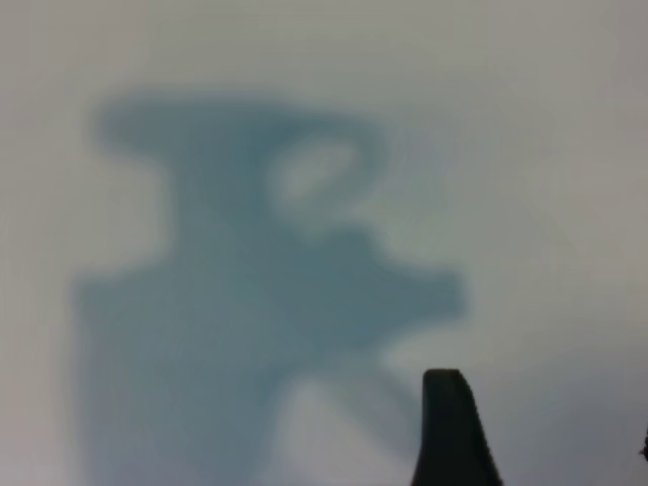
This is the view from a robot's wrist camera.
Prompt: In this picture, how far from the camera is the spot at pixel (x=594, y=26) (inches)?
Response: 9.2 in

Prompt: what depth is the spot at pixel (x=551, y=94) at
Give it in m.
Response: 0.230 m

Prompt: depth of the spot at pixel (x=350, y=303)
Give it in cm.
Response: 20.3 cm

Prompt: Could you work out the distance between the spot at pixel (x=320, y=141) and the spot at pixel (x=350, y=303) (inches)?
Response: 2.6 in

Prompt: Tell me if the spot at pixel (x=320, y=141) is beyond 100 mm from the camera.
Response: yep

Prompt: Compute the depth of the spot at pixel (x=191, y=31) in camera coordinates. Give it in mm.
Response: 228 mm

